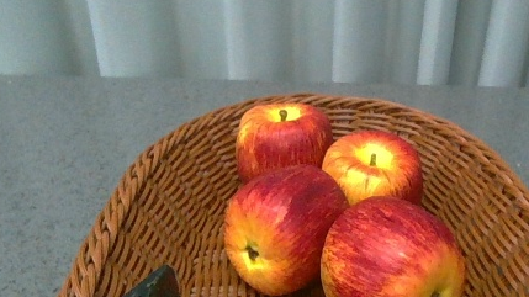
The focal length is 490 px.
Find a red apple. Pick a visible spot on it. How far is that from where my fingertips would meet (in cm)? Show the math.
Where the fingertips would meet: at (374, 271), depth ≈ 10.2 cm
Red apple: at (289, 134), depth ≈ 32.3 cm
Ahead = object depth - fingertip depth = 32.3 - 10.2 = 22.1 cm
Right of the fingertips ≈ -3.6 cm
Down from the fingertips ≈ -4.3 cm
Total distance = sqrt(ahead^2 + right^2 + down^2) = sqrt(22.1^2 + (-3.6)^2 + (-4.3)^2) = 22.8 cm
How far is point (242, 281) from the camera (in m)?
0.292
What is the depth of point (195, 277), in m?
0.297
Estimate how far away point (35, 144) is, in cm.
46.4
